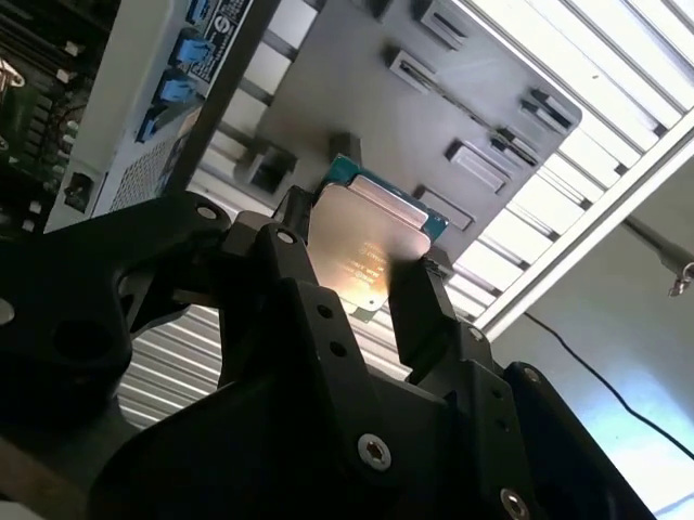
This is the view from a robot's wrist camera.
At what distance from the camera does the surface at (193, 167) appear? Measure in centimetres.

35.3 cm from the camera.

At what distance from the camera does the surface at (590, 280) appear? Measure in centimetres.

145.7 cm from the camera.

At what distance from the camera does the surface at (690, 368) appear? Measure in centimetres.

169.9 cm from the camera.

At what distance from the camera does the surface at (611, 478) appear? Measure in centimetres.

8.6 cm from the camera.

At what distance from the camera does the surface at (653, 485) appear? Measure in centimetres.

213.4 cm from the camera.

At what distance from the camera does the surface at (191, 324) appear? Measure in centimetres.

46.0 cm from the camera.

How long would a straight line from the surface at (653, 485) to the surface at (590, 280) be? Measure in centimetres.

About 144.9 cm, straight-line.

